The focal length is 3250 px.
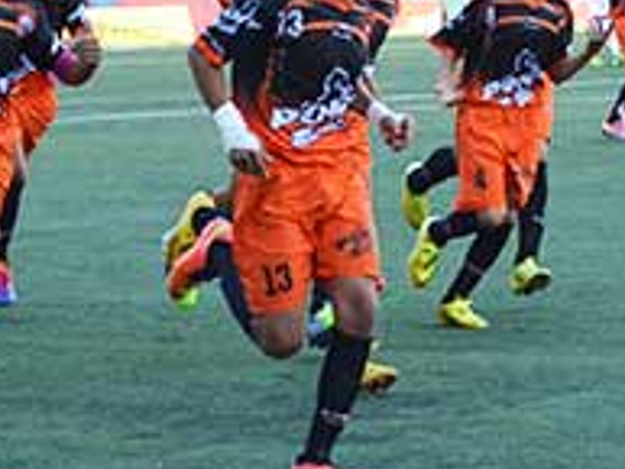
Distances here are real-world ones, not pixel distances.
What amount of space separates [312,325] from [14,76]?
1.70m

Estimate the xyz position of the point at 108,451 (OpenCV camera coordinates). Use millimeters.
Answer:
(-671, 714, 10735)

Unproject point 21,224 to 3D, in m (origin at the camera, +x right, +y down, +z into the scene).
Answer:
(-1.67, -0.06, 18.63)

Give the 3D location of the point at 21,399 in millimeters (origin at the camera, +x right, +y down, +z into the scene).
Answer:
(-1069, 605, 11967)

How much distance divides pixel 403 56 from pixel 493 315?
2196 cm

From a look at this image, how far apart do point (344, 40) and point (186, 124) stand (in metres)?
16.1

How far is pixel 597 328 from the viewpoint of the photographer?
44.4 feet

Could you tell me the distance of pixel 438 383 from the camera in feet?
39.9

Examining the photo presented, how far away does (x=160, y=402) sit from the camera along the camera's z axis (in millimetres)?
11777

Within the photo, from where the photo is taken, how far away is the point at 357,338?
32.7 ft

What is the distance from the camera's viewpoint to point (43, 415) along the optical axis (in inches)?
455

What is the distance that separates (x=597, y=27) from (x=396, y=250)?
2332 millimetres

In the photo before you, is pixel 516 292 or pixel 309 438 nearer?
pixel 309 438

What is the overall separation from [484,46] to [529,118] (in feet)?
1.47

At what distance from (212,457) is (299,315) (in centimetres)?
63

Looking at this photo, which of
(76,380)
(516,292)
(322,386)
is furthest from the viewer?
(516,292)

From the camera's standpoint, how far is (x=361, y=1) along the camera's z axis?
1099 cm

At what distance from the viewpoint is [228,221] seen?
12.3 m

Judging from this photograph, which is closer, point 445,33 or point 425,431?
point 425,431

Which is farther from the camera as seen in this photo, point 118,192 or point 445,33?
point 118,192

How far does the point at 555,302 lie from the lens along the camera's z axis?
14.5 metres

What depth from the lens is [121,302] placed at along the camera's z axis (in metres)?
15.0

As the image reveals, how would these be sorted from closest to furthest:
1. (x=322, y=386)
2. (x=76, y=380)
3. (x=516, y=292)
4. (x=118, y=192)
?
(x=322, y=386), (x=76, y=380), (x=516, y=292), (x=118, y=192)
